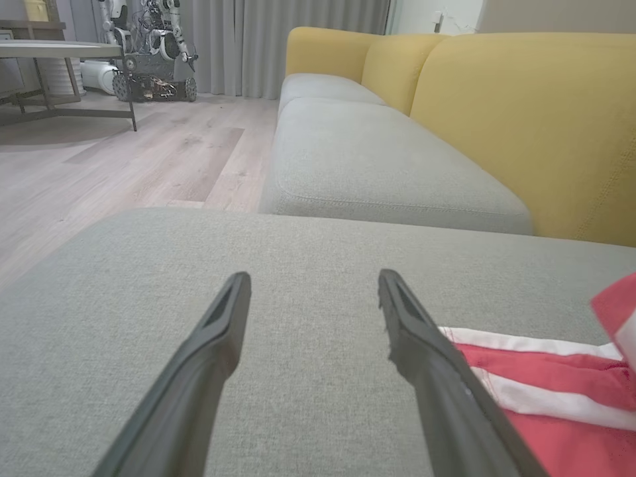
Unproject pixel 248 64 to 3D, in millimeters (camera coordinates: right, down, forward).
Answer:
(-721, -1794, 3368)

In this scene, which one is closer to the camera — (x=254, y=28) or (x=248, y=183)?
(x=248, y=183)

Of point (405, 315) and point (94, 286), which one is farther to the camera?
point (94, 286)

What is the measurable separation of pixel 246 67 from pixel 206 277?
3.615m

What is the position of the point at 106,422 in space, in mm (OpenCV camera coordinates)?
(-130, 113, 186)

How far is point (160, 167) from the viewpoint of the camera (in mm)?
1544

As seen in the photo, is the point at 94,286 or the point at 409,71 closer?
the point at 94,286

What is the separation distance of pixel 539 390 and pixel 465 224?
1.523 feet

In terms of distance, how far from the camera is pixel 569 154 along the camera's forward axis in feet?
2.131

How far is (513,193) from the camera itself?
0.746 metres

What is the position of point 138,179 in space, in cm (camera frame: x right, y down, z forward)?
(-78.3, -25.6, 139.5)

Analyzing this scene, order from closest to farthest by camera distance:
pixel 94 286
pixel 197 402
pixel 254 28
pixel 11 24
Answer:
pixel 197 402 → pixel 94 286 → pixel 11 24 → pixel 254 28

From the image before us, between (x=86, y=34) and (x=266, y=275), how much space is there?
4.037 m

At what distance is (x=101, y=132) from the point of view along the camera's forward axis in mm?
1930

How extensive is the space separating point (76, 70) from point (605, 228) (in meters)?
3.476

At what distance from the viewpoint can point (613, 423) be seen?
0.197 m

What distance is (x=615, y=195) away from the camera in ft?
1.914

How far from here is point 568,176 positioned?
0.647m

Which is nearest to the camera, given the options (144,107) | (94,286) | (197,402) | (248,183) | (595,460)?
(197,402)

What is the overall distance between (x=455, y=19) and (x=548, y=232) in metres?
1.688

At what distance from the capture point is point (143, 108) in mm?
2579

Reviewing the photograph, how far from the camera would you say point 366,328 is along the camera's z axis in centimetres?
26.7

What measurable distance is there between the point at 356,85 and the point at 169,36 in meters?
1.836
